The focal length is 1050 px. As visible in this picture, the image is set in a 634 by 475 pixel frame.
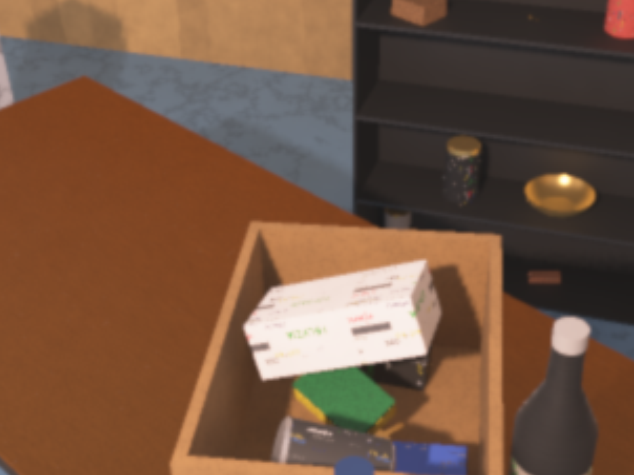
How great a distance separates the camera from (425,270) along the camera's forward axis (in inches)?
44.19

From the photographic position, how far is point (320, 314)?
42.60 inches

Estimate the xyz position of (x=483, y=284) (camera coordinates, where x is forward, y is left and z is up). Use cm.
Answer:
(126.1, -20.2, -5.7)

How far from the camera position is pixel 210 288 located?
1.442 meters

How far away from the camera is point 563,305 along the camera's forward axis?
258.3 cm

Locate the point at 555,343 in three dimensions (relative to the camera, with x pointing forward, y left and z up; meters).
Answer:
(0.887, -0.203, -0.091)

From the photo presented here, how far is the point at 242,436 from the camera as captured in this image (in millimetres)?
1203

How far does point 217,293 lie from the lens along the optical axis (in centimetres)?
143.4

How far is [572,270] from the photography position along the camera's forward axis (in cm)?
270.4

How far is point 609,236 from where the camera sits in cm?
242.4

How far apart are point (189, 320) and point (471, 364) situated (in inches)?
14.79

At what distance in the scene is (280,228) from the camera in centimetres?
125.7

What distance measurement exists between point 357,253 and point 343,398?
0.207m

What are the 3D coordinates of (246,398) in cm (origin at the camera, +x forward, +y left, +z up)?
(123.5, 8.4, -19.1)
